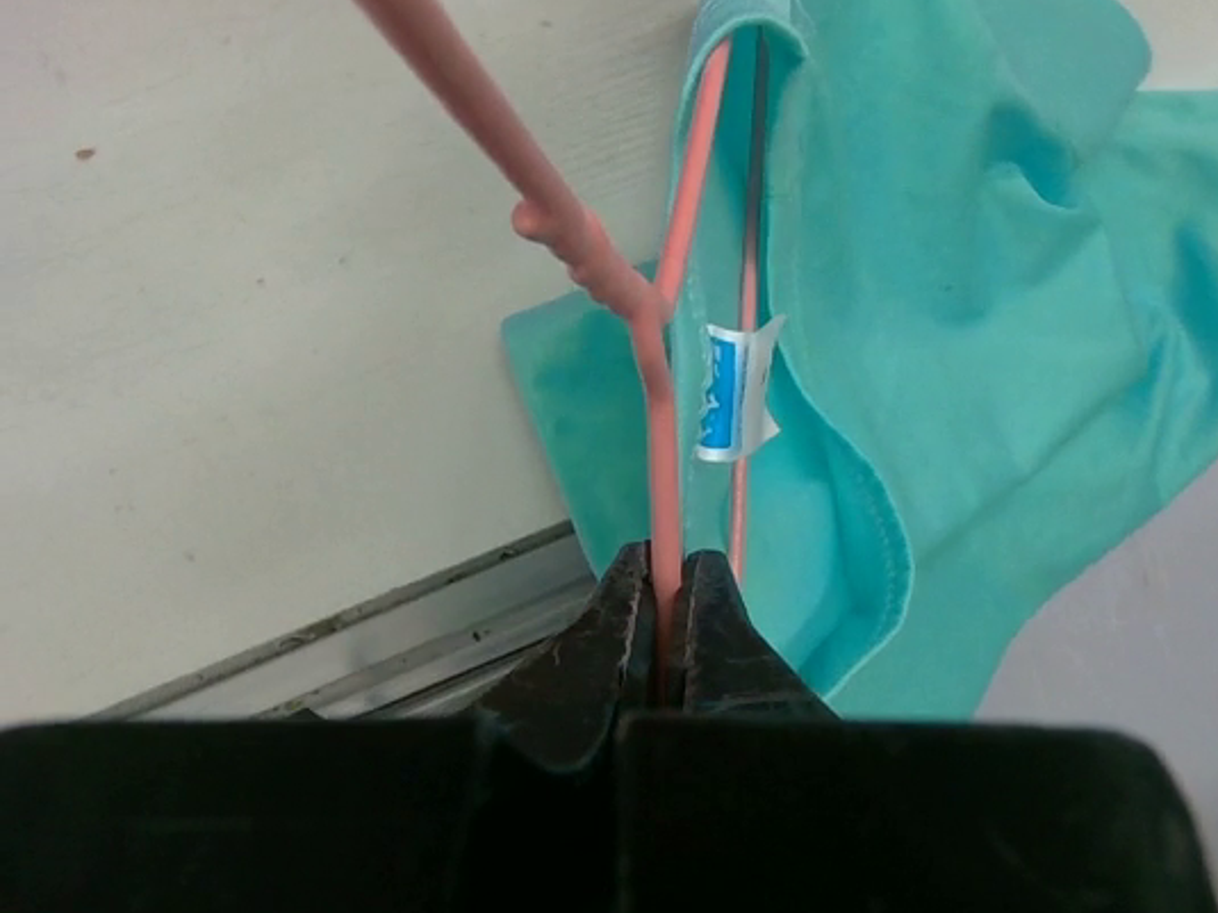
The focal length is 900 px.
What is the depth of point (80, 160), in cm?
34.4
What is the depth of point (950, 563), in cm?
34.8
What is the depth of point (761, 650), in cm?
9.7
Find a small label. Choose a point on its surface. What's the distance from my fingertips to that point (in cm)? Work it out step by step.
Where the fingertips would meet: at (679, 564), depth ≈ 14.9 cm
Small label: at (736, 422), depth ≈ 16.7 cm
Forward = object depth − fingertip depth = 16.7 − 14.9 = 1.8 cm
Right of the fingertips ≈ 1.0 cm
Down from the fingertips ≈ -2.4 cm
Total distance = √(forward² + right² + down²) = √(1.8² + 1.0² + (-2.4)²) = 3.2 cm
